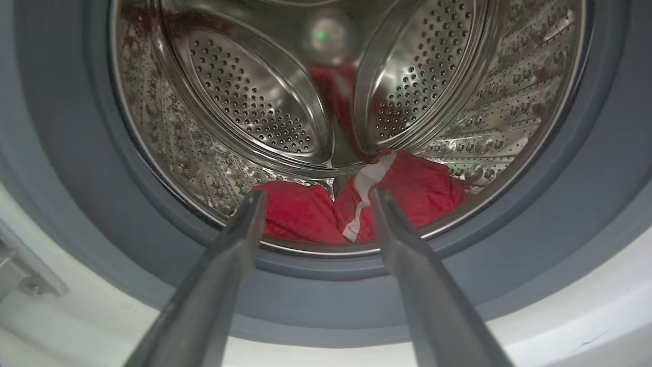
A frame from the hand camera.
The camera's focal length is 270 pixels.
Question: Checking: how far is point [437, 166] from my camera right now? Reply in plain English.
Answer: The camera is separated from point [437, 166] by 16.2in.

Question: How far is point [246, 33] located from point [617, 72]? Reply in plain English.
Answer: Point [246, 33] and point [617, 72] sit about 17.6in from each other.

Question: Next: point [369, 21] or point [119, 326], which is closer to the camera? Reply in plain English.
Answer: Weighing point [369, 21] against point [119, 326] for camera distance, the nearer is point [119, 326].

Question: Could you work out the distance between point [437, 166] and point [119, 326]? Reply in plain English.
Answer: The vector from point [437, 166] to point [119, 326] has a length of 16.4in.

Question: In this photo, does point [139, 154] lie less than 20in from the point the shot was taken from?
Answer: yes

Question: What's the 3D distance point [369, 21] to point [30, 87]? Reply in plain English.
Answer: Between point [369, 21] and point [30, 87], the distance is 17.2in.

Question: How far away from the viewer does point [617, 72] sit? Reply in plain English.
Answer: The range from the camera to point [617, 72] is 5.4in.

